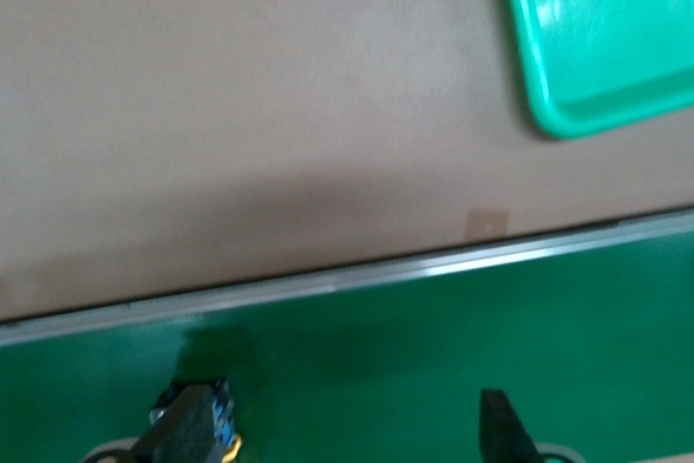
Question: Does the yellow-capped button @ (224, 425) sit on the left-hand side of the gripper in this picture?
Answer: yes

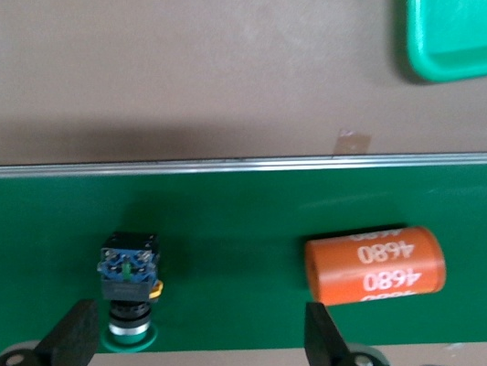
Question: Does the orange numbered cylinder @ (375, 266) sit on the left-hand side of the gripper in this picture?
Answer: no

